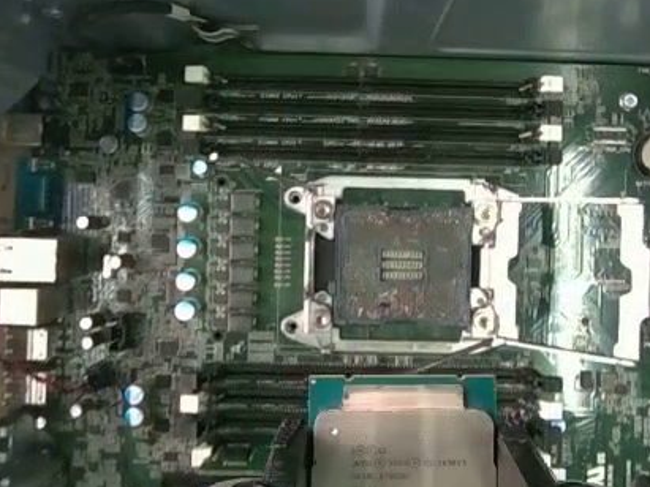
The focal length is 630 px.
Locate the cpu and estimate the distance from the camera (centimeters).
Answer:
(404, 470), 14.9 centimeters

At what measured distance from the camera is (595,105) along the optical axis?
26.7cm

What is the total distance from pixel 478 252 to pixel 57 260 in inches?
6.78

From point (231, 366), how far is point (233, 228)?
2.32 inches

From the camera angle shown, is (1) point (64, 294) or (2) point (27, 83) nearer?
(2) point (27, 83)

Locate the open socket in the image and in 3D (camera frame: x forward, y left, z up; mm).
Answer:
[404,264], at (271, -34, -9)

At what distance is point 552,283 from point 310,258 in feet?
0.35

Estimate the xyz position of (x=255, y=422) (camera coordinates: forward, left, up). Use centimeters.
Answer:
(27.6, 2.9, -7.6)

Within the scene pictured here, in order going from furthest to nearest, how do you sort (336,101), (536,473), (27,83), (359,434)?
(336,101) → (27,83) → (359,434) → (536,473)

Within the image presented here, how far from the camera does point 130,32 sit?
0.818 feet

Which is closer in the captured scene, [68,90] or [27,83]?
[27,83]

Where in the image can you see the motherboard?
(595, 127)

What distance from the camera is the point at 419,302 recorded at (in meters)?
0.27

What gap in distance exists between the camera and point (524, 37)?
0.785 ft

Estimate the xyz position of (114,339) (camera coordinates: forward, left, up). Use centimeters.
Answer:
(27.3, 8.8, -4.0)

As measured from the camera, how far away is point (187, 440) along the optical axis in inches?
11.05

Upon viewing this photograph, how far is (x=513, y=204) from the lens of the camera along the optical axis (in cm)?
26.7

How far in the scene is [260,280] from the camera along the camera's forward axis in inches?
10.90

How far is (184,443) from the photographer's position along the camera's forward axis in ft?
0.92

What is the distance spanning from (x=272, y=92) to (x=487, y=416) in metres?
0.17
